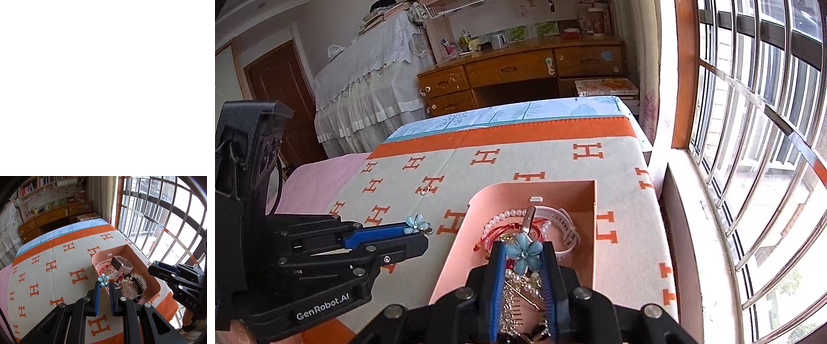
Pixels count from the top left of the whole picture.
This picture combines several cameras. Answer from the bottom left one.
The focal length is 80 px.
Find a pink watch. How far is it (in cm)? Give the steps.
Position in the image: (121, 263)
Endpoints: (111, 259), (131, 270)
Size in the image = √((131 - 111)² + (270 - 259)²) = 23 px
Real size ≈ 6.2 cm
Depth = focal length · real size / size in the image = 80 · 6.2 / 23 = 21.6 cm
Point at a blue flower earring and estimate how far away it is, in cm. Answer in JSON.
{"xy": [103, 280], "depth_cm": 12.6}
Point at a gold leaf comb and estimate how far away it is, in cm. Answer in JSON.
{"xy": [135, 286], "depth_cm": 19.7}
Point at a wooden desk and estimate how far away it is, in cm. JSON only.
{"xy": [51, 214], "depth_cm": 73.5}
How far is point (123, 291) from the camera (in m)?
0.188
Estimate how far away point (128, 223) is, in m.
0.848
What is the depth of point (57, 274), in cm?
22.4
